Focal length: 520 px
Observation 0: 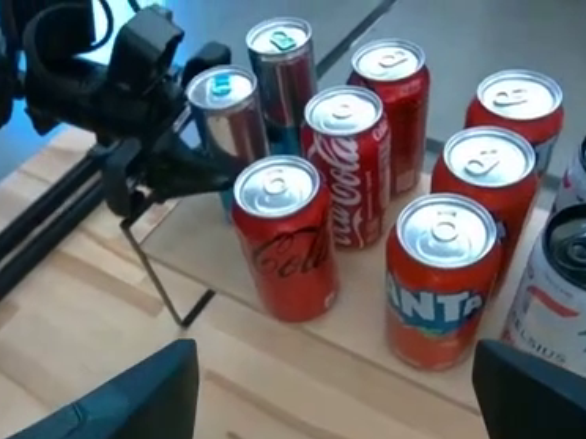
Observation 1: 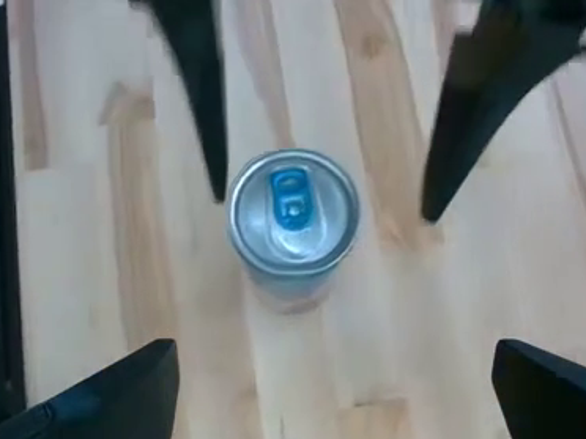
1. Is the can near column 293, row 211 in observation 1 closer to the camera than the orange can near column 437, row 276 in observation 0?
yes
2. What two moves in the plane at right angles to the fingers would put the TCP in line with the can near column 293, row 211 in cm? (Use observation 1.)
left by 1.4 and up by 1.1
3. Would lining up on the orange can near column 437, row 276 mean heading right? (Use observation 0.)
yes
